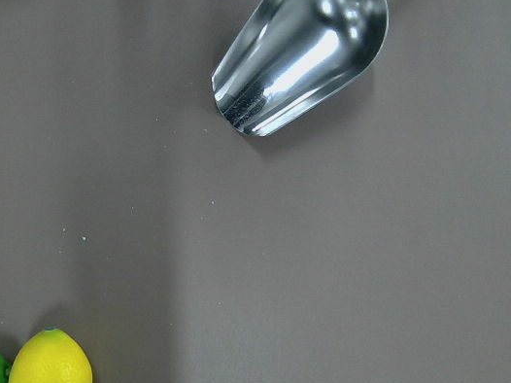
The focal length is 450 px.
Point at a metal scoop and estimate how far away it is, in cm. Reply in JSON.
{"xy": [315, 32], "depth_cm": 35.6}
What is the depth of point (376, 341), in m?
0.376
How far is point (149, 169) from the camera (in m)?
0.392
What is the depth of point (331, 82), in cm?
35.3
